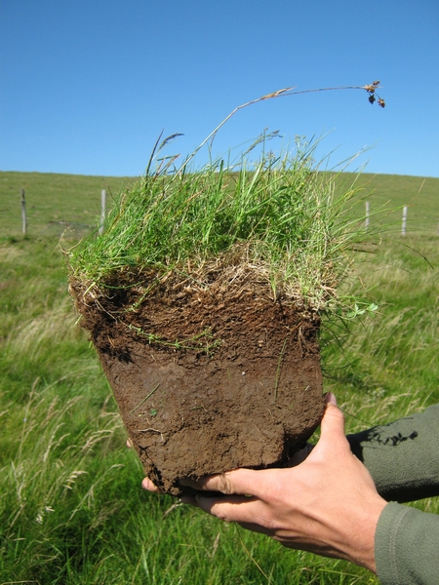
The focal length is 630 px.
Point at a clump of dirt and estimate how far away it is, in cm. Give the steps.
Position in the image: (205, 369)
Endpoints: (70, 285), (312, 431)
Apparent size = √((312 - 70)² + (431 - 285)²) = 283 px
Actual size ≈ 23.3 cm
Distance = focal length · actual size / apparent size = 630 · 23.3 / 283 = 51.9 cm
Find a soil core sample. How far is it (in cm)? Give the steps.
Position in the image: (216, 309)
Endpoints: (180, 493), (262, 136)
Apparent size = √((262 - 180)² + (493 - 136)²) = 366 px
Actual size ≈ 30.2 cm
Distance = focal length · actual size / apparent size = 630 · 30.2 / 366 = 52.0 cm
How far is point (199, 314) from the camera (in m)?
0.517
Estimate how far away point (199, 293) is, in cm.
51.8
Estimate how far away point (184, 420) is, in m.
0.517
